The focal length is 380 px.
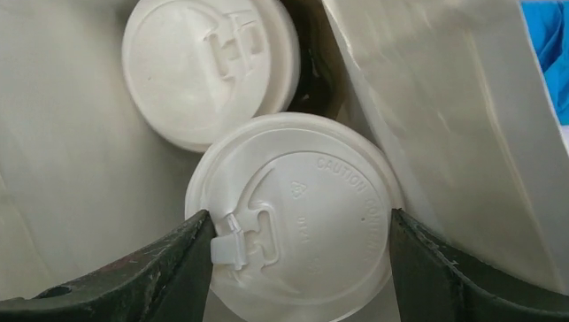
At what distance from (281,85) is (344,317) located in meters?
0.099

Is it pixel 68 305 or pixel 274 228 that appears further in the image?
pixel 274 228

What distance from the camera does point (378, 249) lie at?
140mm

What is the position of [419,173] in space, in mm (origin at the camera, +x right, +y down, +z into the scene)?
(45, 4, 123)

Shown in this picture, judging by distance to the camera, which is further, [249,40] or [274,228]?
[249,40]

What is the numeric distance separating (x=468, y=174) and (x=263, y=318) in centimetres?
9.1

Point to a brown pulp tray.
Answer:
(319, 67)

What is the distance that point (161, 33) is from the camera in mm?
172

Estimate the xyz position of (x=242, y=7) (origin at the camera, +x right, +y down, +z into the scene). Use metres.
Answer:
(-0.018, -0.065, 0.163)

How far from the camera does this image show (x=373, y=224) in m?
0.139

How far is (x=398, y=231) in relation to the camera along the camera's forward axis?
12.7 cm

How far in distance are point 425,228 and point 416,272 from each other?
1.7cm

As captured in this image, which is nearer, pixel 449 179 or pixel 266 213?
pixel 449 179

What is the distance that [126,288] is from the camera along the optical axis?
0.077 m

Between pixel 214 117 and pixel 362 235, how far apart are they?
0.084m

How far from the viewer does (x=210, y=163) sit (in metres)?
0.141

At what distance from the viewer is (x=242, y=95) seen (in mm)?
169

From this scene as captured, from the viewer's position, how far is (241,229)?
141 millimetres
